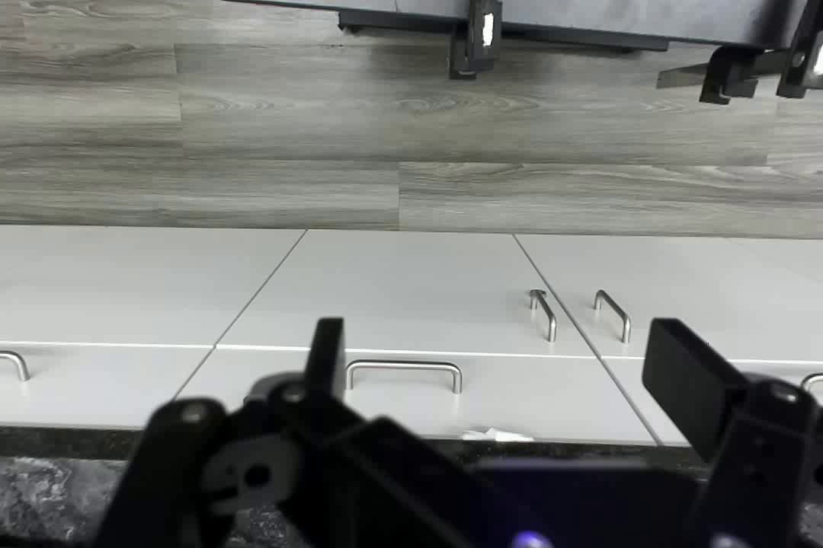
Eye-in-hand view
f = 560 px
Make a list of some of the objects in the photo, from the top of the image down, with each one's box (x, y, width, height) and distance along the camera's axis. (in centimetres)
- white cabinet: [220, 231, 372, 126]; 71.9 cm
- white cabinet: [180, 349, 474, 95]; 48.7 cm

